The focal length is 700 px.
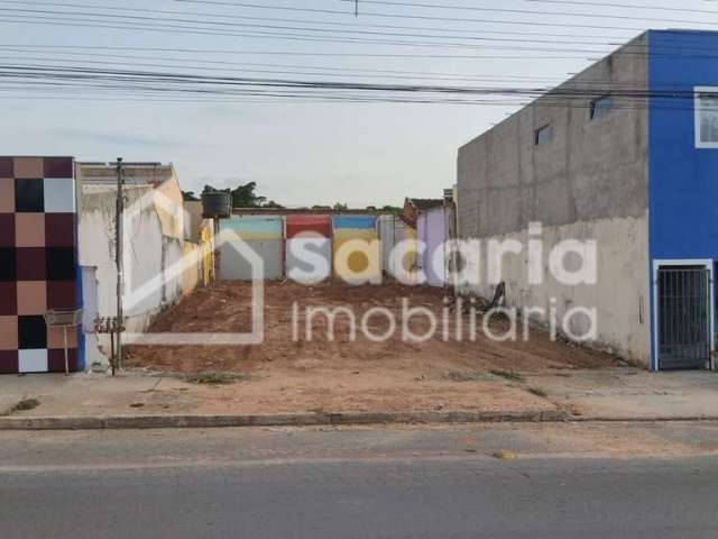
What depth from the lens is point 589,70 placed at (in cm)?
1538

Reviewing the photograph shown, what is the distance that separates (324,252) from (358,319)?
1780 centimetres

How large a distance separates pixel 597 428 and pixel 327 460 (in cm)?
367

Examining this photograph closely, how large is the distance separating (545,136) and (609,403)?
31.9ft

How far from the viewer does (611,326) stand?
14250 millimetres

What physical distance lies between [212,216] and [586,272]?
68.6 ft

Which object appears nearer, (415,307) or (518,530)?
(518,530)

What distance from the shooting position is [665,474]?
6.41 meters

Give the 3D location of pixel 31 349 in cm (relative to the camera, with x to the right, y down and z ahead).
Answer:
(-514, 126, 1106)

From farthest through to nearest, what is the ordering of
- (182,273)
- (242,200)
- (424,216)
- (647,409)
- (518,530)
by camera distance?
(242,200) > (424,216) > (182,273) > (647,409) > (518,530)

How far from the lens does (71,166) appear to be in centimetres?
1109

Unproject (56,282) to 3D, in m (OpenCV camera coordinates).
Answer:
(-4.75, 0.20, 11.07)

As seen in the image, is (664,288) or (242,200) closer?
(664,288)

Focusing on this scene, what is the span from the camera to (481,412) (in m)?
8.89

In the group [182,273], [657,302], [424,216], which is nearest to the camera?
[657,302]

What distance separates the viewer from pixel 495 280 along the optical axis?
21953 mm

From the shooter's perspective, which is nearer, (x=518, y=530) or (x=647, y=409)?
(x=518, y=530)

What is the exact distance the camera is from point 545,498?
5602mm

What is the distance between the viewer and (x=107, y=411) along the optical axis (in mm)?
8641

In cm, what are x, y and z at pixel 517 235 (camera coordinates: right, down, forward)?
(449, -97, 1992)

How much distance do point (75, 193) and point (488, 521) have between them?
8.67m

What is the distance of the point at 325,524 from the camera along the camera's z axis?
194 inches

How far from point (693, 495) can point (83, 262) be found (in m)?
9.31
